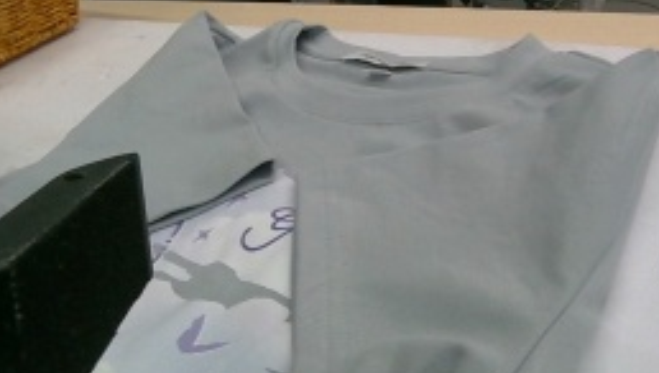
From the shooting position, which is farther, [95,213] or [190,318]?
[190,318]

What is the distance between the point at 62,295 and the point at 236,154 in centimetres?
22.6

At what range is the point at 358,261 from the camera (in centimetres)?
22.1

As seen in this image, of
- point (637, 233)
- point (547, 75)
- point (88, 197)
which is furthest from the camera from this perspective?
point (547, 75)

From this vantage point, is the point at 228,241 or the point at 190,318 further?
the point at 228,241

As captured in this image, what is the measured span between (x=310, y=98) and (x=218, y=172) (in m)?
0.075

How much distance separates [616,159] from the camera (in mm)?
228

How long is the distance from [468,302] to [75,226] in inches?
5.88

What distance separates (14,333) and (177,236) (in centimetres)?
19.6

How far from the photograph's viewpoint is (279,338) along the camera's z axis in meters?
0.202

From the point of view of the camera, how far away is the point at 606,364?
0.167 meters

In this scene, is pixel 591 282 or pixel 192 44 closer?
pixel 591 282

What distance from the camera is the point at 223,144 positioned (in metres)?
0.306

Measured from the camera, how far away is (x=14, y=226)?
0.073 meters

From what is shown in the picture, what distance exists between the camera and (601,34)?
353mm

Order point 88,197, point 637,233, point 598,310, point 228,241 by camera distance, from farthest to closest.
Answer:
point 228,241 → point 637,233 → point 598,310 → point 88,197

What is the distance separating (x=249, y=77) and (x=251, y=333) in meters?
0.201

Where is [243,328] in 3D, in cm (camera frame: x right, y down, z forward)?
(-3.1, 5.1, 20.9)

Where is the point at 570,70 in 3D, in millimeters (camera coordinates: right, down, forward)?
(124, -59, 275)

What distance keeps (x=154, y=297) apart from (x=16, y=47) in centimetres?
36.2

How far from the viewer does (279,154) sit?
0.290 meters

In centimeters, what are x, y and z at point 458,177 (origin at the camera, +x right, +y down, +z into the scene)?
(5.8, -0.4, 24.6)

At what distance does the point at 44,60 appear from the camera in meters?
0.478
